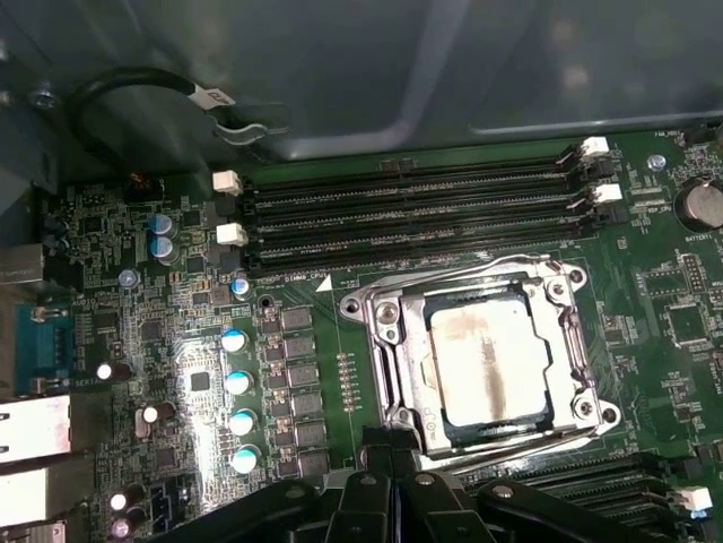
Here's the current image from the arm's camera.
A straight line from the socket at (379,322) to the point at (160,203) would be 0.099 m long.
From the lens, the cpu at (488,360) is about 0.169 m away.
The range from the camera to the point at (22,287) is 0.147 m.
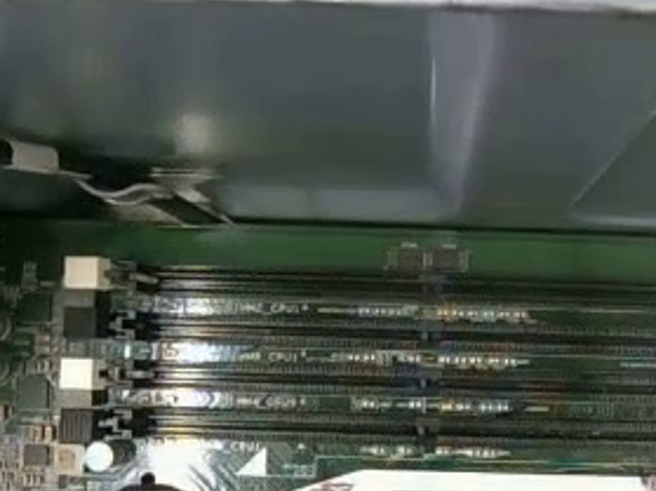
A straight line from the point at (177,330) to the point at (393,471) would be 0.057 m long.
From the lens, the point at (177,330) is about 0.209 m away.
The range from the camera to the point at (403,71) is 0.117 m.
